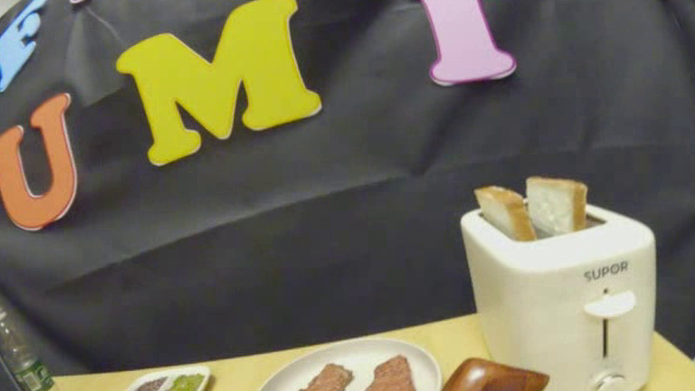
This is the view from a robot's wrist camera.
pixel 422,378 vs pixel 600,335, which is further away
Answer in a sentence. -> It would be pixel 422,378.
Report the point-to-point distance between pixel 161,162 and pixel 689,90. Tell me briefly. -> Around 107.8 centimeters, point to point.
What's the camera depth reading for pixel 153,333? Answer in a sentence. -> It's 72.0 centimeters away.
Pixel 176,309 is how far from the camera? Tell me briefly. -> Roughly 71.6 centimeters from the viewpoint.
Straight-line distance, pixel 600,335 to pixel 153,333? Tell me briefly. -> Looks like 83.8 centimeters.
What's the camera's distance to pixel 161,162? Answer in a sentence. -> The camera is 69.3 centimeters from pixel 161,162.
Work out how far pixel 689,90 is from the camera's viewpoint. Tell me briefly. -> Around 52.8 centimeters.
